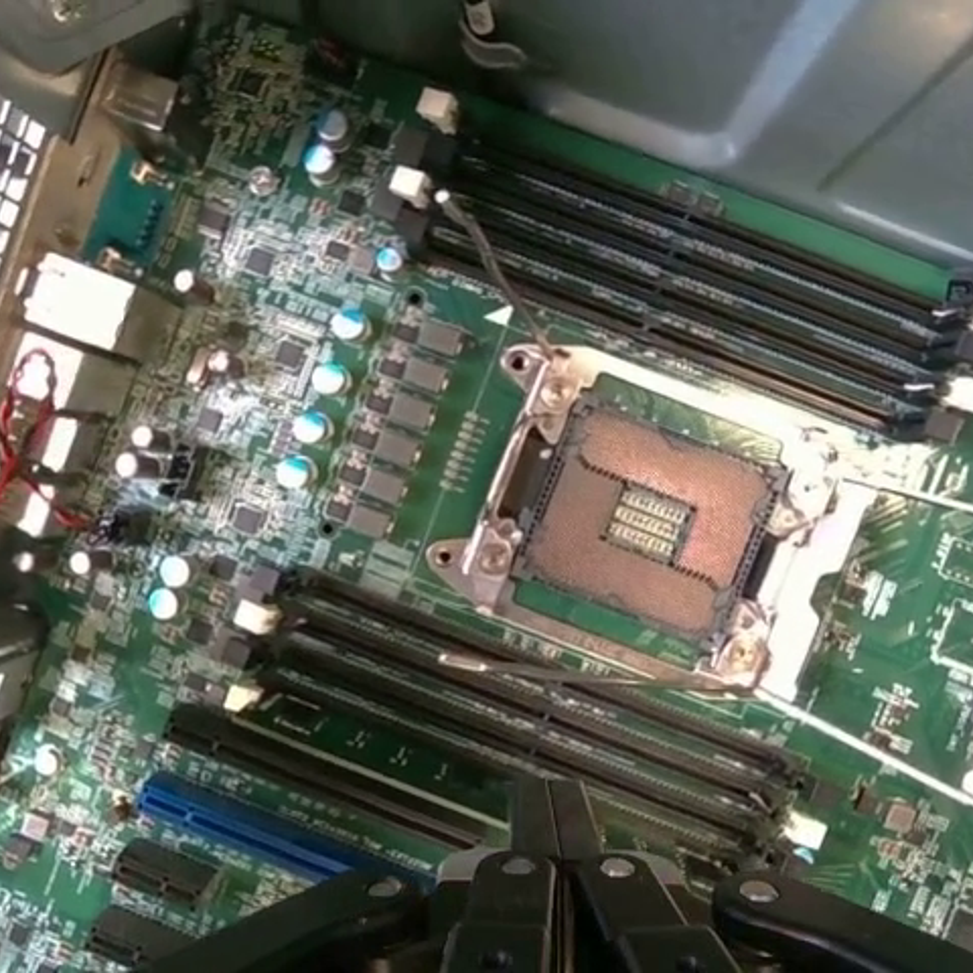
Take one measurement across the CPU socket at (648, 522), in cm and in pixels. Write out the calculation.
Actual size ≈ 8.7 cm
Opposite edges: (499, 464), (814, 588)
Apparent size = √((814 − 499)² + (588 − 464)²) = 339 px
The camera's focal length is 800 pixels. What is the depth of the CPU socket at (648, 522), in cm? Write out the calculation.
Depth = focal length × actual size ÷ apparent size = 800 × 8.7 ÷ 339 = 20.5 cm
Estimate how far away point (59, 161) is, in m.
0.186
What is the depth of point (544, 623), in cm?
21.5
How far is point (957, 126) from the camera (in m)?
0.154
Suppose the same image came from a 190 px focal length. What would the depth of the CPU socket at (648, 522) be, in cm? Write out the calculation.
Depth = focal length × actual size ÷ apparent size = 190 × 8.7 ÷ 339 = 4.9 cm
